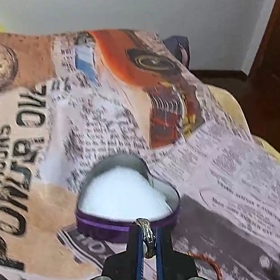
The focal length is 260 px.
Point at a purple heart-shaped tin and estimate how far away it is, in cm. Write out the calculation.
Location: (126, 197)
Endpoints: (79, 190), (178, 209)
Size in pixels = √((178 − 79)² + (209 − 190)²) = 101 px
True size ≈ 9.9 cm
Depth = focal length × true size ÷ size in pixels = 260 × 9.9 ÷ 101 = 25.5 cm
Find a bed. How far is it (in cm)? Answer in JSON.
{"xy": [2, 157], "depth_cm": 27.9}
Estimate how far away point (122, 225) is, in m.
0.224
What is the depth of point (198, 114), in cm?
44.2
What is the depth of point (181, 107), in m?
0.444
